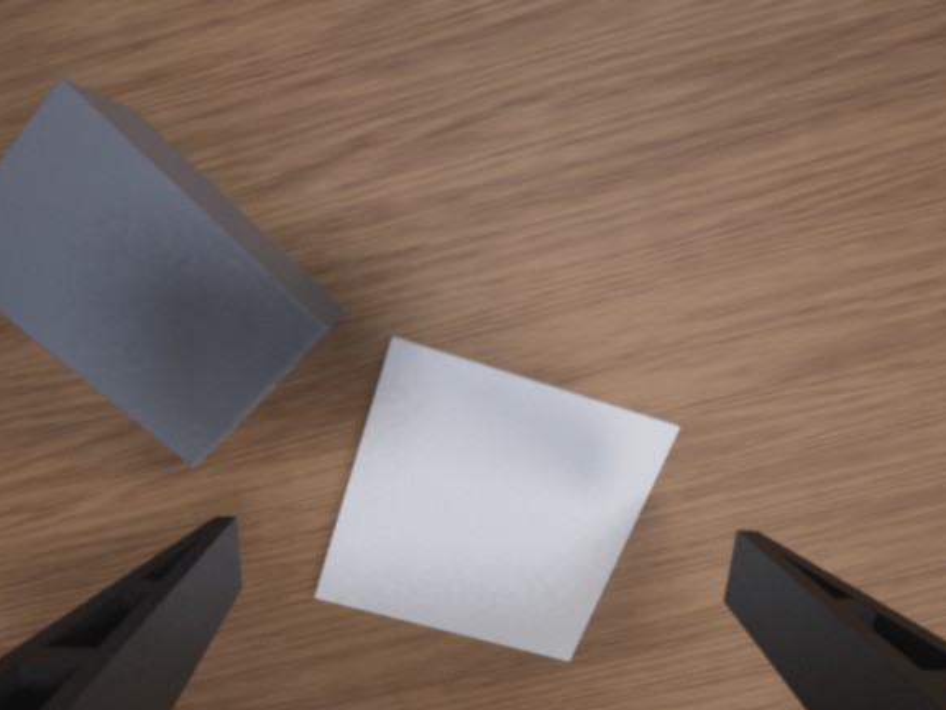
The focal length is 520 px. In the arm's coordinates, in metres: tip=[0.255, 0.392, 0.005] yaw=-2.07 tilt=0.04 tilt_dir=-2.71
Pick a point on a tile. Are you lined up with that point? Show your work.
Tile: pixel (488, 502)
Spot straight below the gripper: (473, 491)
Gap right in the picture: about 0.004 m
Gap up in the picture: about -0.003 m
Picture right, in the arm's axes = (cos(yaw), sin(yaw)) = (cos(-2.07), sin(-2.07)) = (-0.479, -0.878)
Picture up, in the arm's axes = (-sin(yaw), cos(yaw)) = (0.878, -0.479)
Move = gap right * picture right + gap up * picture up = 0.004 * (-0.479, -0.878) + (-0.003) * (0.878, -0.479) = (-0.005, -0.002) m
Goal = tip + move = (0.255, 0.392) + (-0.005, -0.002) = (0.250, 0.390) m
Length of the move = sqrt((-0.005)^2 + (-0.002)^2) = 0.005 m
Lined up (within 0.02 m)? 0.005 < 0.02, so yes
